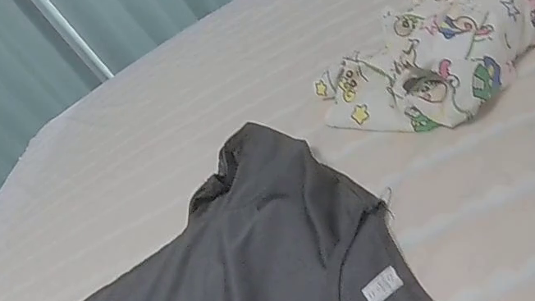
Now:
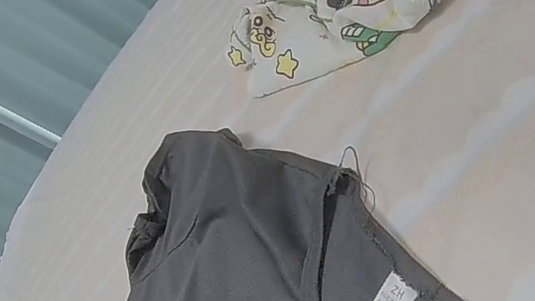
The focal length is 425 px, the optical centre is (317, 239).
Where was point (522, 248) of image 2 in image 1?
[466, 275]
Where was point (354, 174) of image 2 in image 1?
[385, 205]
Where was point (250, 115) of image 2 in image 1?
[321, 135]
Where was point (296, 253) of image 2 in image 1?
[332, 239]
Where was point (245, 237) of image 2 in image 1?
[298, 217]
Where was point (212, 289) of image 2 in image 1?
[263, 244]
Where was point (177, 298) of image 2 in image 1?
[233, 243]
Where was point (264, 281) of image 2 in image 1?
[305, 250]
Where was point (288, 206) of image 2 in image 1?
[334, 208]
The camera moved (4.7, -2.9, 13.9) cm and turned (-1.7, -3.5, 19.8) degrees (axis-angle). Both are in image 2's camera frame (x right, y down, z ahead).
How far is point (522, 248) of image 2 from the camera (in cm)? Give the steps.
In image 1: (466, 275)
Lens distortion: too large to triangulate
Estimated depth: about 17.0 cm
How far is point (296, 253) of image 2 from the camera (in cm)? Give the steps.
In image 1: (332, 239)
Lens distortion: small
Corrected for the turn = (332, 239) rotated by (1.7, 3.5, -19.8) degrees = (355, 217)
Shift in x = 355 - 296 = 59 px
Pixels from centre = 355 - 317 = 38 px
Depth = (focal length * move right - pixels from centre * move ahead) / shift = (425 * 4.7 - 38 * 13.9) / 59 = (1997.5 - 528.2) / 59 = 1469.3 / 59 = 24.9 cm
